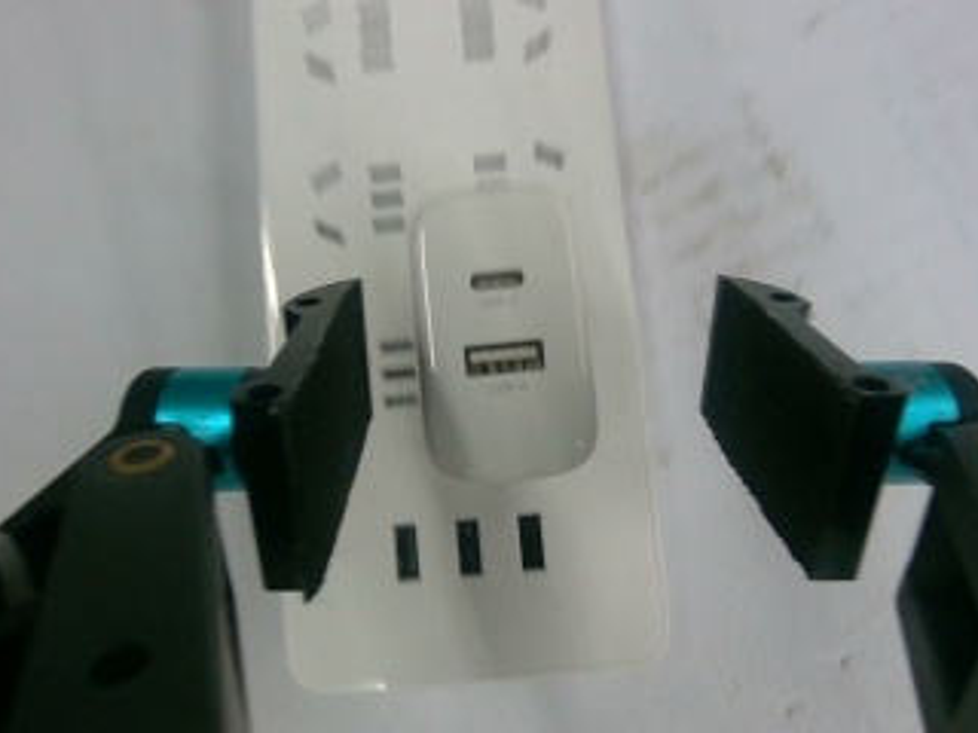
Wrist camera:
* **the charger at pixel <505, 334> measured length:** 7.0cm
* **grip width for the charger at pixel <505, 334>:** 3.9cm
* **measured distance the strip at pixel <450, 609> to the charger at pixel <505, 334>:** 6.3cm
